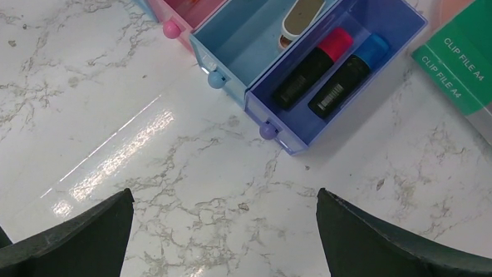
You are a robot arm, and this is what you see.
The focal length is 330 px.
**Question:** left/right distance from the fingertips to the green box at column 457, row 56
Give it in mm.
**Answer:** Measured sideways from the fingers, the position of the green box at column 457, row 56 is 228 mm right.

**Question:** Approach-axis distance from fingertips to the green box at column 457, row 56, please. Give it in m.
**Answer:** Ignoring sideways offset, the green box at column 457, row 56 is ahead of the fingertips along the gripper's axis by 0.195 m.

